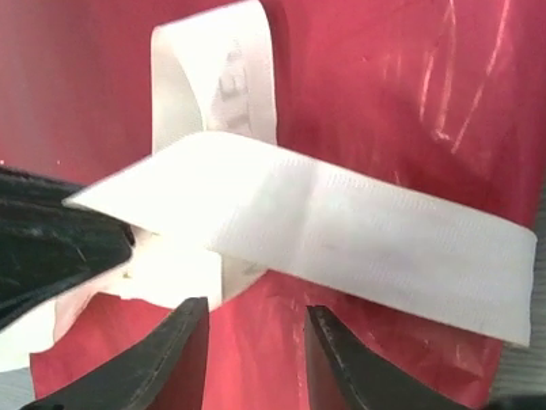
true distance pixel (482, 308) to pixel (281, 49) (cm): 8.4
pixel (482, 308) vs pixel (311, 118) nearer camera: pixel (482, 308)
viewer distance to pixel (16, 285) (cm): 13.3
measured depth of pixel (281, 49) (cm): 14.7
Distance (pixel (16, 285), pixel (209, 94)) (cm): 7.0
